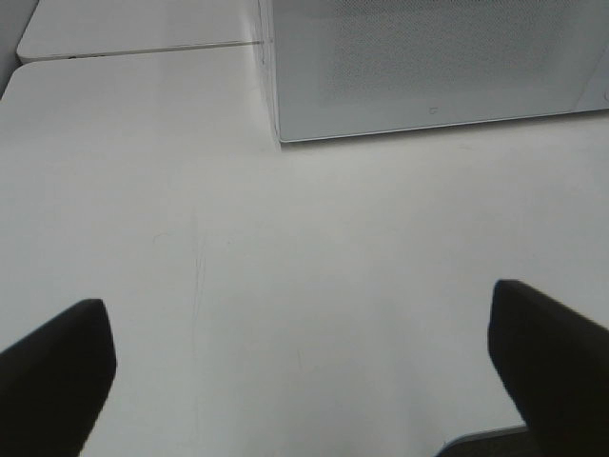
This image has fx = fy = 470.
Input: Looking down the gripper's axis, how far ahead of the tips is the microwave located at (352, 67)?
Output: 14.8 inches
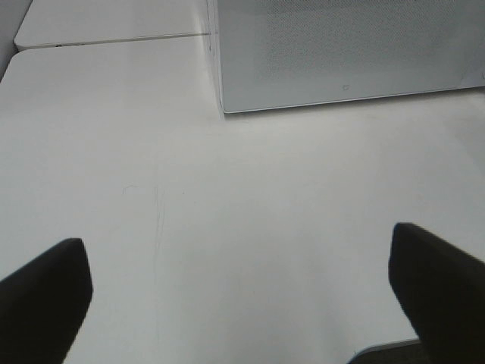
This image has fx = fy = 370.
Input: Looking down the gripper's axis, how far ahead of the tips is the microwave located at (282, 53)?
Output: 14.7 inches
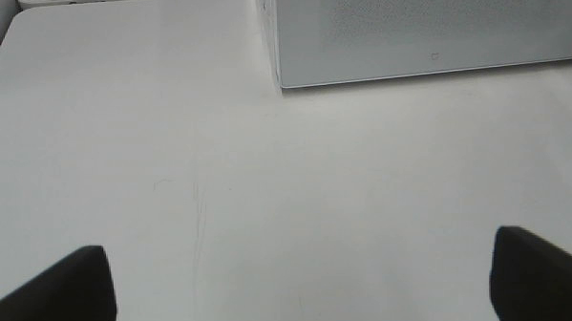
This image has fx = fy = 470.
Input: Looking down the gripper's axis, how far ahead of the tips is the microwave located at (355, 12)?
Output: 14.8 inches
